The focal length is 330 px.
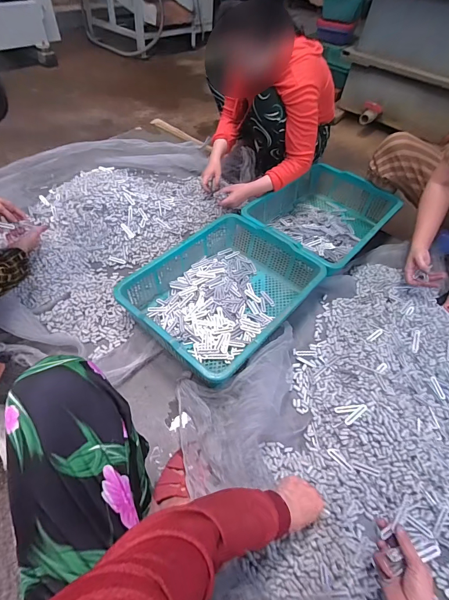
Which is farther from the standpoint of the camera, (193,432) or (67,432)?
(193,432)

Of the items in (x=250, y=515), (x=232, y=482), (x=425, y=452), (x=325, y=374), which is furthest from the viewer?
(x=325, y=374)

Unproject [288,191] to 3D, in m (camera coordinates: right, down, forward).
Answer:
(0.246, -0.419, 1.253)

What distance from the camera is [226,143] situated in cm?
122.6

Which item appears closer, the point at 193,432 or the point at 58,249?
the point at 193,432

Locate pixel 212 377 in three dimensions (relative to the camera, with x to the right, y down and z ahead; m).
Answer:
(-0.026, 0.165, 0.704)

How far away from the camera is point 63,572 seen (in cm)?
35.2

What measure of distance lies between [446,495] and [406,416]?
6.61 inches

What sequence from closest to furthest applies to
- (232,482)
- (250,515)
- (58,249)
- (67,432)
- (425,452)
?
(67,432) < (250,515) < (232,482) < (425,452) < (58,249)

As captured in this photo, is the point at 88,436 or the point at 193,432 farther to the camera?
the point at 193,432

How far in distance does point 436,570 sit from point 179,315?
0.76m

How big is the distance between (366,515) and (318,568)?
154mm

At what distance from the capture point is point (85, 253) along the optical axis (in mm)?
1065

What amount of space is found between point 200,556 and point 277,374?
1.654ft

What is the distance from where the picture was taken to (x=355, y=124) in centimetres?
213.5

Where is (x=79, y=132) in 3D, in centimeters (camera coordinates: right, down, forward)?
(-85.5, -99.1, 190.6)

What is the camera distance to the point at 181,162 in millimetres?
1412

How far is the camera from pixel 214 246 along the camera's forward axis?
1088 millimetres

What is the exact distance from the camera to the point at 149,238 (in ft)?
3.58

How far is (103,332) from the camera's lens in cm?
89.2

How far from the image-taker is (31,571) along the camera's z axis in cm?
35.2

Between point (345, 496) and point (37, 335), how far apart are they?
803mm

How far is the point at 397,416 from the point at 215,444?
41.1 cm
